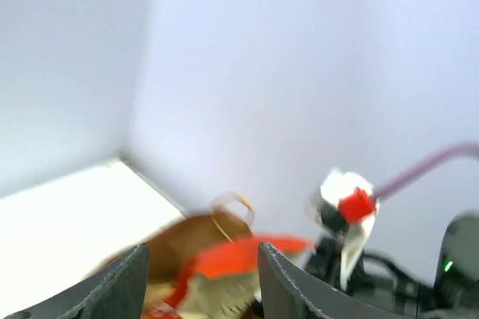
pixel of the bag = (169, 242)
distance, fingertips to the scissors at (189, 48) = not visible
